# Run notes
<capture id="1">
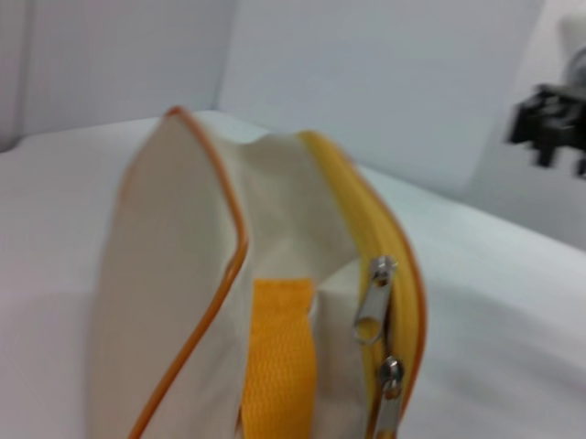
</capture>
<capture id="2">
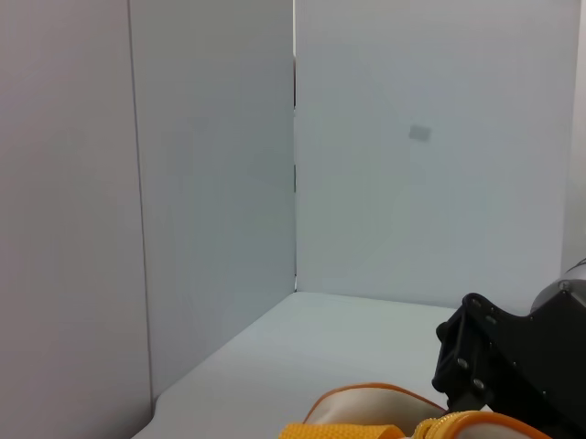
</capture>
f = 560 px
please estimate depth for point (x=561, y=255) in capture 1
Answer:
68.0 cm
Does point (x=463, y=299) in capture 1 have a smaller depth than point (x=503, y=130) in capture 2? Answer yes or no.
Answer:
yes
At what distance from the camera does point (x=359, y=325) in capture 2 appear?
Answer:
77.0 cm
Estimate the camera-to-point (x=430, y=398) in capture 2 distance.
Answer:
57.3 cm
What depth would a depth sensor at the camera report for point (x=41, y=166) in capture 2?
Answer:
41.8 cm
